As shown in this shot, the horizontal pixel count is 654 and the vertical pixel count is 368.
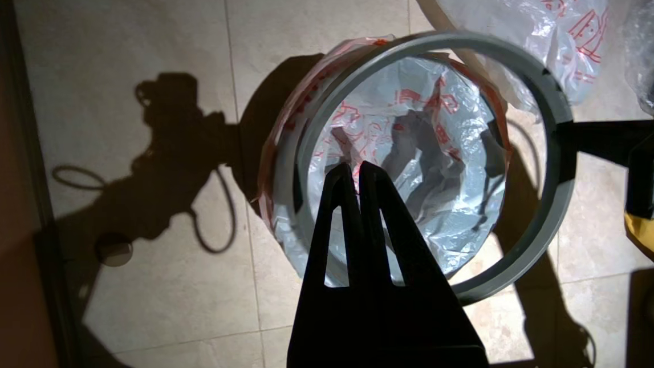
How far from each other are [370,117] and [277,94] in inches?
9.71

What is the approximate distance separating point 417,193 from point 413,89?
11.6cm

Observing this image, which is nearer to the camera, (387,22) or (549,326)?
(387,22)

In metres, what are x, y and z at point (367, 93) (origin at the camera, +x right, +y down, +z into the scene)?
(0.041, -0.094, 0.390)

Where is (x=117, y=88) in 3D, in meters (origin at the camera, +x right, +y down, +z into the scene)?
(-0.329, -0.149, 0.577)

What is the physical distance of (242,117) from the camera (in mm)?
616

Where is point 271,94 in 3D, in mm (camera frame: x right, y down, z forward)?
(-94, -149, 620)

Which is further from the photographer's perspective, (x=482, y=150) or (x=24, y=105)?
(x=24, y=105)

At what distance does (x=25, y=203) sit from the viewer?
532 millimetres

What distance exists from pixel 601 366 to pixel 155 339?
92.3 centimetres

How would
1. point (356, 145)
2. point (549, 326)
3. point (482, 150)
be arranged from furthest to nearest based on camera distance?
1. point (549, 326)
2. point (356, 145)
3. point (482, 150)

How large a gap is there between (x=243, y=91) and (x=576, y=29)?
0.547m

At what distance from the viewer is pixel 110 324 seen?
0.618m

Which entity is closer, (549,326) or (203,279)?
(203,279)

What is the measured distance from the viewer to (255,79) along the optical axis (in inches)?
24.10

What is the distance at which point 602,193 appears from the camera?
0.756m

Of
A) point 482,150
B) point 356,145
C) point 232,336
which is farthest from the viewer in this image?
point 232,336

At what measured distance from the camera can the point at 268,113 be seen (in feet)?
2.044

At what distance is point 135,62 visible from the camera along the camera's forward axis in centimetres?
57.7

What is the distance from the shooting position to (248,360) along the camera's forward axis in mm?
667

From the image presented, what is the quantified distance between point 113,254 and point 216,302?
7.40 inches

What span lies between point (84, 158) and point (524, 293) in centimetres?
84.7

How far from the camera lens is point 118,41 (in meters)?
0.569
